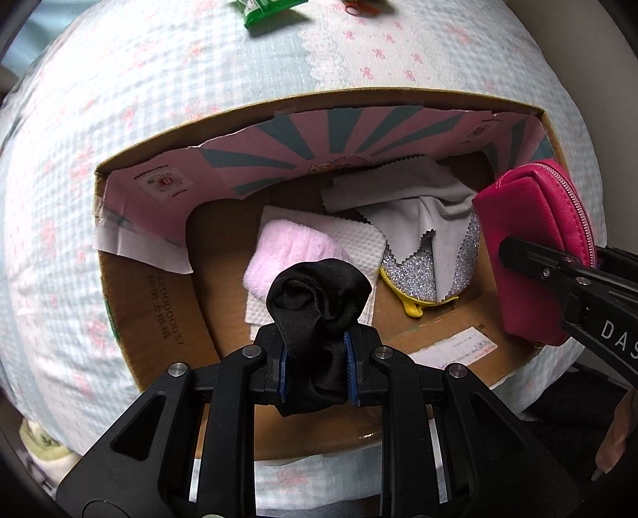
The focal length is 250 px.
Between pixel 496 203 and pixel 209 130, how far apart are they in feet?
0.499

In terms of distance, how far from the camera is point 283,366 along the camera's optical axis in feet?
0.237

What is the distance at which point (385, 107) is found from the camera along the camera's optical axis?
0.361 ft

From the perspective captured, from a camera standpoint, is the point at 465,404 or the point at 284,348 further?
the point at 284,348

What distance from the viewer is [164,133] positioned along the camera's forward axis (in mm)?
91

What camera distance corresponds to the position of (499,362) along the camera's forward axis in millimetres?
109

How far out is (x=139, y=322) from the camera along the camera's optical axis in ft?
0.342

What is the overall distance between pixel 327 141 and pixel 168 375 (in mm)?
141

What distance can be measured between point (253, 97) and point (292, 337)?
20.9cm

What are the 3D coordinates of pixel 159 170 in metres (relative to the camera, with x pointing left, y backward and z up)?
(0.091, -0.114, 0.041)

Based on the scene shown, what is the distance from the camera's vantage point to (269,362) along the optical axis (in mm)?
74

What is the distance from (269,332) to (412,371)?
54 mm

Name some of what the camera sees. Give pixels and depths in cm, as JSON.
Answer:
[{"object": "bunched black cloth", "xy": [319, 295], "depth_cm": 9.0}, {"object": "open box", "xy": [132, 302], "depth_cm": 10.3}, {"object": "pink towel", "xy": [290, 250], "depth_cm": 14.0}, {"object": "grey cloth", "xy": [419, 207], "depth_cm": 16.7}, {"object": "white tissue", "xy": [351, 238], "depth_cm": 18.2}]

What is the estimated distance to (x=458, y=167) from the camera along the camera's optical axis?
19.8cm

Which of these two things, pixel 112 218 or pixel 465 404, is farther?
pixel 112 218

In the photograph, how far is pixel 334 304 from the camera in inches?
3.67

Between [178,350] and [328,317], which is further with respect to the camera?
[178,350]

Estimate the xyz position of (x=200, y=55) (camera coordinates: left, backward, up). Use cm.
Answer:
(13.0, -18.6, 20.6)
